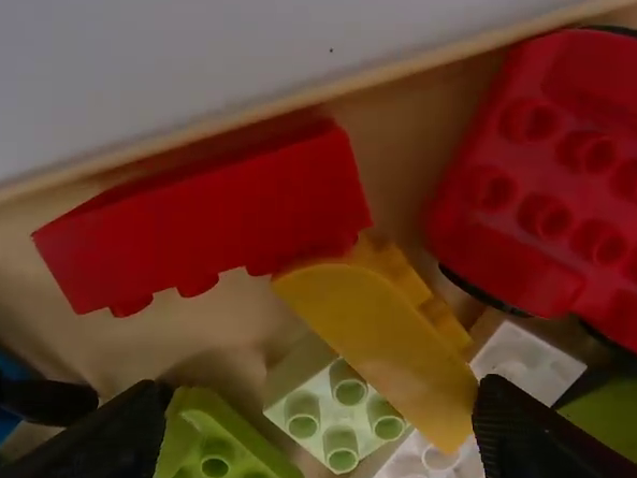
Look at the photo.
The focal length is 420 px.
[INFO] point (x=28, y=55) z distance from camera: 10.1 centimetres
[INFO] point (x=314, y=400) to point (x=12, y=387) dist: 8.4 centimetres
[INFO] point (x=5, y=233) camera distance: 11.4 centimetres
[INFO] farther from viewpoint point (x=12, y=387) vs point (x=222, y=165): point (x=12, y=387)
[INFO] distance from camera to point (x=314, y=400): 11.3 centimetres
